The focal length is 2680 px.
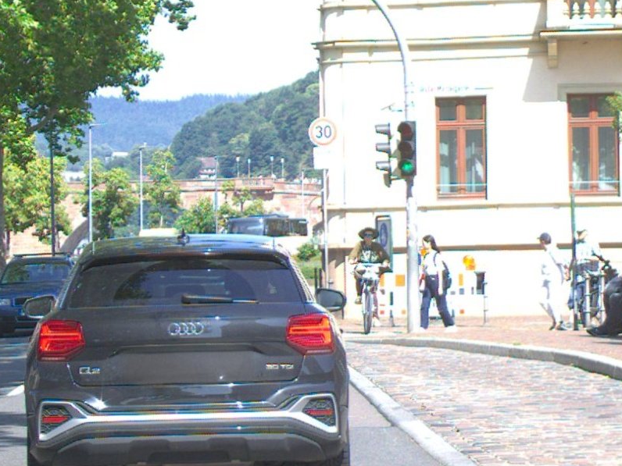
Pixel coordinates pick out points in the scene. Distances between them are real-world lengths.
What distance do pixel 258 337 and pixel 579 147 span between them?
41.6 metres

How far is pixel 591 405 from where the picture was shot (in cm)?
2195

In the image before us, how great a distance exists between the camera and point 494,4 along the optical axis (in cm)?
5499

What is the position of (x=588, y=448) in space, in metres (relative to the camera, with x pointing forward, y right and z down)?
(17.84, 1.85, 1.43)

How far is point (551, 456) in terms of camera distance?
56.2 feet

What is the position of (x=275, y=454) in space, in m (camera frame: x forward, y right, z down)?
(13.69, -0.18, 1.13)

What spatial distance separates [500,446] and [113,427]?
498 cm

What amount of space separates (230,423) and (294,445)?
0.34 meters

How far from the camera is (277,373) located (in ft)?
45.1

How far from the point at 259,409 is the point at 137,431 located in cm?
64

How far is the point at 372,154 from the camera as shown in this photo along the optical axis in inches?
2174

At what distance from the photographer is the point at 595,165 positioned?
5491 centimetres

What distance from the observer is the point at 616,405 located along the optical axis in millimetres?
22015

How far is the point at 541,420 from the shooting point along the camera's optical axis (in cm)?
2019

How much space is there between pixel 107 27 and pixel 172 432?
45.7m

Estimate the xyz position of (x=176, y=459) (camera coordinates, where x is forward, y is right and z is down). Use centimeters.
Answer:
(1369, -69, 115)

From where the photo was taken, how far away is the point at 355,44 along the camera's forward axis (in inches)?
2181
